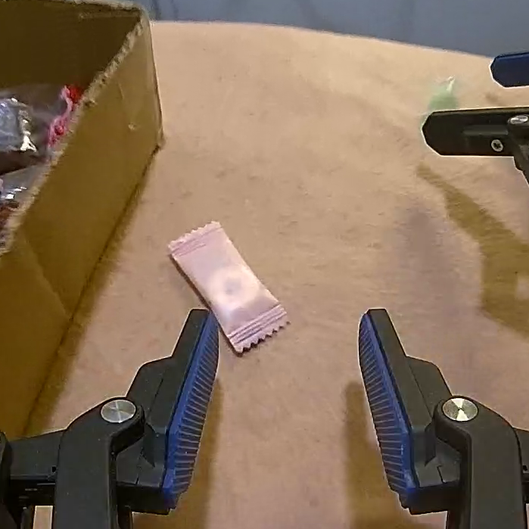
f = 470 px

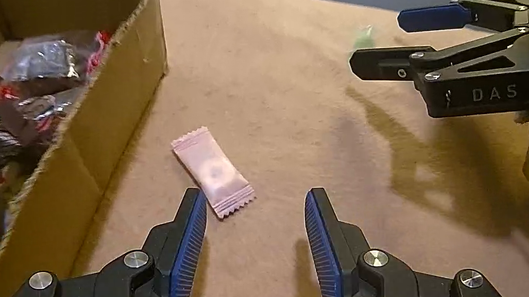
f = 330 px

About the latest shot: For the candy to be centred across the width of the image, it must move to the left.
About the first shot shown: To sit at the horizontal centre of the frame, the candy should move left.
